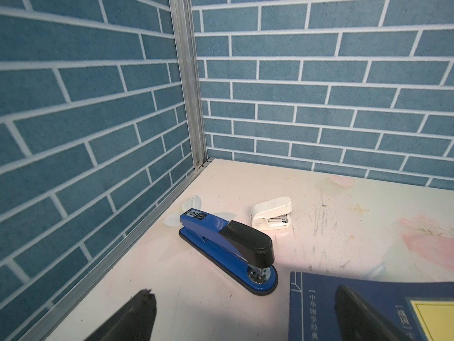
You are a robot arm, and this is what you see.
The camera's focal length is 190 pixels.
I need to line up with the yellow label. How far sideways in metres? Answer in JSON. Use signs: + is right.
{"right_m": 0.133}
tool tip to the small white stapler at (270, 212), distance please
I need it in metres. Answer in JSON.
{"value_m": 0.192}
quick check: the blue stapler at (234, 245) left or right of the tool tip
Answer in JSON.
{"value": "left"}
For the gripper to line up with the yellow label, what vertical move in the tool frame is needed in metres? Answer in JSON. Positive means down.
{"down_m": 0.044}
